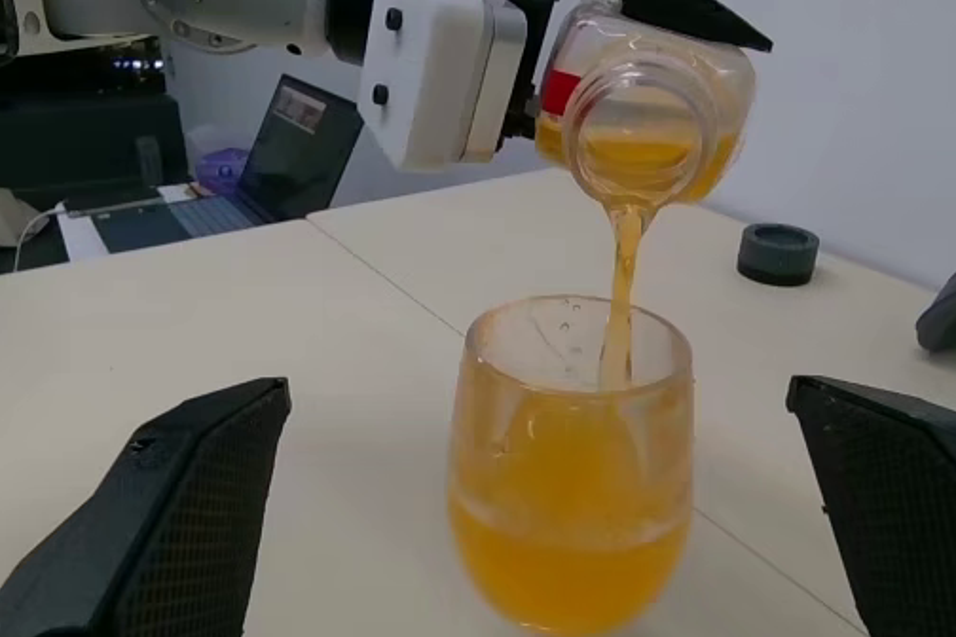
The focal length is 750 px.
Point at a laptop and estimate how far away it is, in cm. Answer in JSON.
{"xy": [304, 148], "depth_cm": 107.7}
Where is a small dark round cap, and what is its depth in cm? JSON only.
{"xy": [774, 253], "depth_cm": 62.6}
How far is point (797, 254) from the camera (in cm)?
62.1
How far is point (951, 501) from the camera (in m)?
0.070
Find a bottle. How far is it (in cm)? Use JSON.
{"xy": [645, 103], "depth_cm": 18.8}
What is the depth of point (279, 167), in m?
1.107
